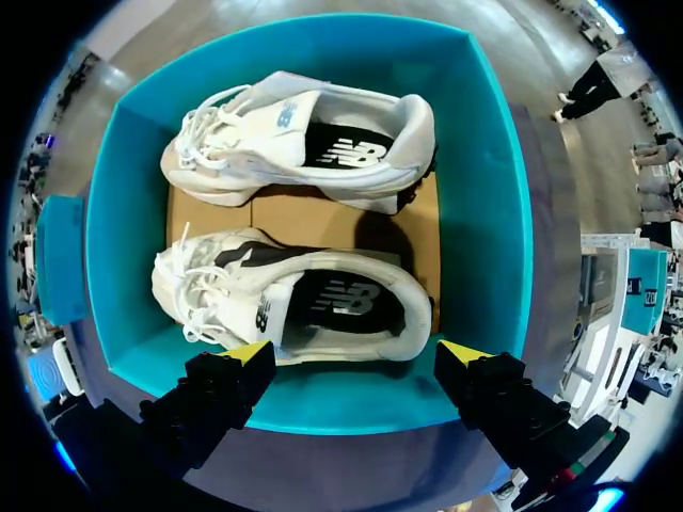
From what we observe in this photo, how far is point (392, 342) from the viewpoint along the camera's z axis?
138 millimetres

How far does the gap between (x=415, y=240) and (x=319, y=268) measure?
0.13 m

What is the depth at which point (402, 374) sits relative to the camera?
162mm

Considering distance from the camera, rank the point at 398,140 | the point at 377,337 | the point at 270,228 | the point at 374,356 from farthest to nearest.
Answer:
the point at 270,228
the point at 377,337
the point at 374,356
the point at 398,140

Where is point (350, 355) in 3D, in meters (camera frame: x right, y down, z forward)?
(-0.004, 0.064, 0.144)

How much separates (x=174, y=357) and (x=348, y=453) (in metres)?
0.29

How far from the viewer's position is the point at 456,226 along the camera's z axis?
19.6 cm

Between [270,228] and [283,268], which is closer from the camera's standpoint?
[283,268]

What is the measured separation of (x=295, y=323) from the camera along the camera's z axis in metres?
0.19

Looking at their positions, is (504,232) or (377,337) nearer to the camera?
(504,232)

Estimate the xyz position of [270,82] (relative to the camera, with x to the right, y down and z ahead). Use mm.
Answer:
(-61, -128, 113)

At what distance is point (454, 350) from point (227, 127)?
223mm

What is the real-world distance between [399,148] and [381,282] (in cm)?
8.6

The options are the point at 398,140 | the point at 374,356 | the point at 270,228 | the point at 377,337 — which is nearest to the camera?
the point at 398,140

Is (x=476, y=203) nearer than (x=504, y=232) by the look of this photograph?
No

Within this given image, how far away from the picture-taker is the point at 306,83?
0.399ft

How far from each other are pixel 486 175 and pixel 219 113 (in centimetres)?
22.0

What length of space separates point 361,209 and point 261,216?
110mm

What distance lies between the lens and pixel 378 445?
25.9cm

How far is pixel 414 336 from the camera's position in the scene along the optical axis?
0.412 ft

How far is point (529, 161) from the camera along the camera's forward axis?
9.32 inches

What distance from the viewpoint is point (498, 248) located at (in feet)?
0.43

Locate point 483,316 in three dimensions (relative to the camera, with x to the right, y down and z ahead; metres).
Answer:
(0.098, 0.041, 0.148)
